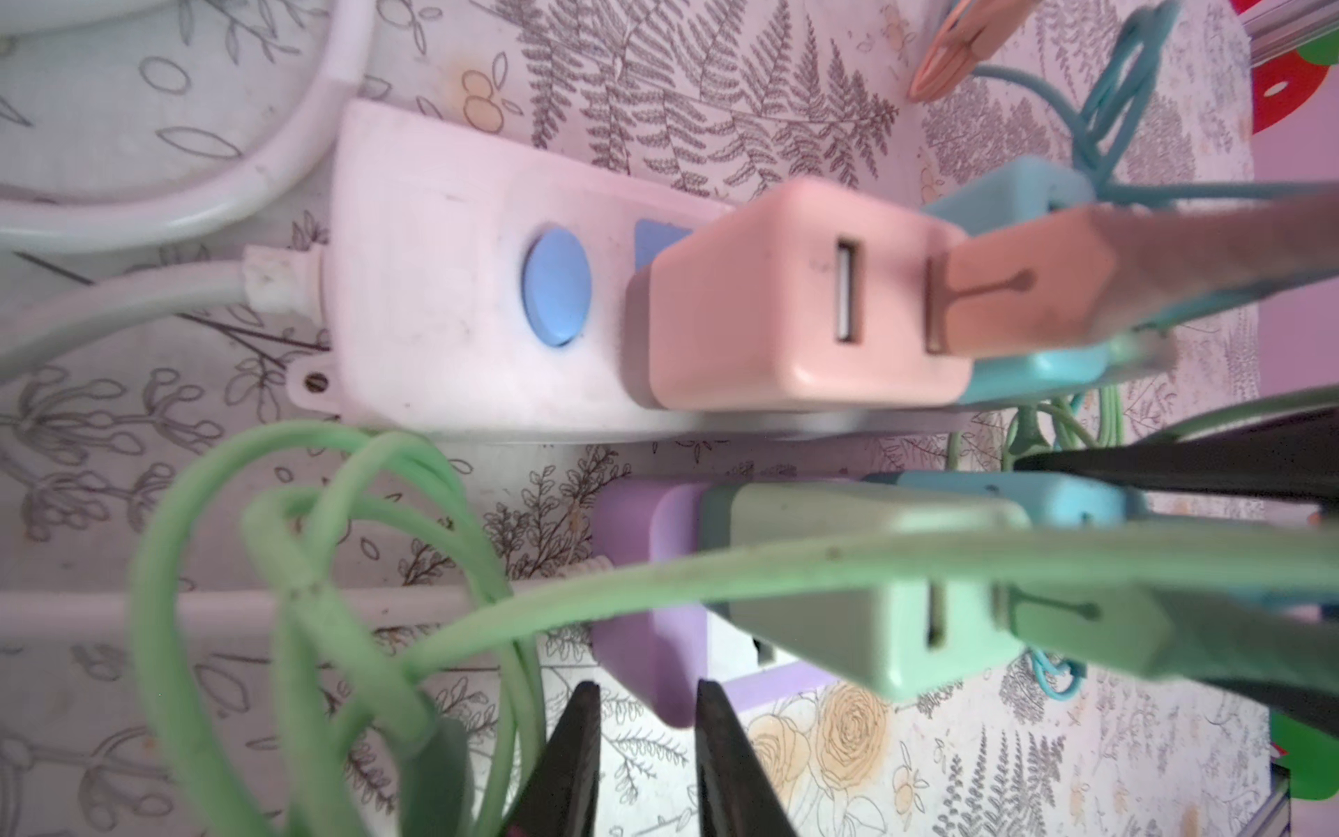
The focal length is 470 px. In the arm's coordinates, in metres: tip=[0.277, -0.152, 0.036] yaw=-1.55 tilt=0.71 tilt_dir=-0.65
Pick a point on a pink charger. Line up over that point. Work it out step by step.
Pink charger: at (783, 304)
Spot straight below the gripper: (645, 710)
Error right in the picture ≈ -0.006 m (measured parallel to the ground, though from here the point appears right of the landing spot)
Error up in the picture ≈ 0.063 m
Picture right, in the arm's axes = (cos(yaw), sin(yaw)) = (cos(-1.55), sin(-1.55)) = (0.021, -1.000)
Picture up, in the arm's axes = (-sin(yaw), cos(yaw)) = (1.000, 0.021)
Move = error right × picture right + error up × picture up = -0.006 × (0.021, -1.000) + 0.063 × (1.000, 0.021) = (0.063, 0.007) m
New position = tip + move = (0.277, -0.152) + (0.063, 0.007) = (0.340, -0.145) m
Distance to move = √(0.063² + 0.007²) = 0.063 m
Lined up before moving (within 0.02 m)? 0.063 ≥ 0.02, so no
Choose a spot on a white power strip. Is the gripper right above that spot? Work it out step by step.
White power strip: at (434, 290)
Spot straight below the gripper: (645, 710)
Error right in the picture ≈ -0.041 m
Error up in the picture ≈ 0.072 m
Picture right, in the arm's axes = (cos(yaw), sin(yaw)) = (cos(-1.55), sin(-1.55)) = (0.021, -1.000)
Picture up, in the arm's axes = (-sin(yaw), cos(yaw)) = (1.000, 0.021)
Move = error right × picture right + error up × picture up = -0.041 × (0.021, -1.000) + 0.072 × (1.000, 0.021) = (0.071, 0.043) m
New position = tip + move = (0.277, -0.152) + (0.071, 0.043) = (0.348, -0.109) m
Distance to move = √(0.071² + 0.043²) = 0.083 m
Lined up (within 0.02 m)? 0.083 ≥ 0.02, so no
